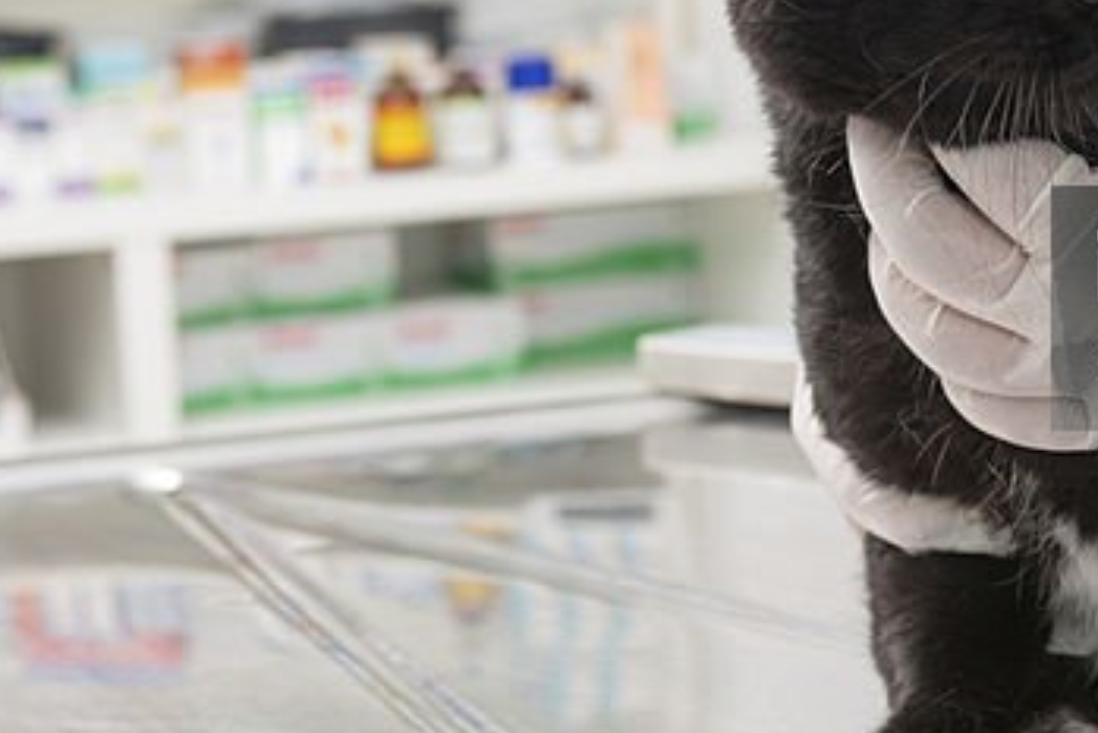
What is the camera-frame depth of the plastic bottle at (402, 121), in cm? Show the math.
Edge pixels: (393, 69), (405, 173)
True size across the line of sight ≈ 11.8 cm
Size in the image = √((405 - 393)² + (173 - 69)²) = 105 px
Focal length ≈ 3070 px
Distance from the camera = focal length × true size / size in the image = 3070 × 11.8 / 105 = 345.0 cm
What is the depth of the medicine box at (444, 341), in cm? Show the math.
Edge pixels: (383, 344), (526, 337)
True size across the line of sight ≈ 16.6 cm
Size in the image = √((526 - 383)² + (344 - 337)²) = 143 px
Distance from the camera = focal length × true size / size in the image = 3070 × 16.6 / 143 = 356.4 cm
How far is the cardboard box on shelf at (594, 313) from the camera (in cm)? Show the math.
Edge pixels: (520, 332), (702, 304)
True size across the line of sight ≈ 21.9 cm
Size in the image = √((702 - 520)² + (332 - 304)²) = 184 px
Distance from the camera = focal length × true size / size in the image = 3070 × 21.9 / 184 = 365.4 cm
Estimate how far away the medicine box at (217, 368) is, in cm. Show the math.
Edge pixels: (218, 321), (218, 413)
True size across the line of sight ≈ 10.3 cm
Size in the image = 413 - 321 = 92 px
Distance from the camera = focal length × true size / size in the image = 3070 × 10.3 / 92 = 343.7 cm
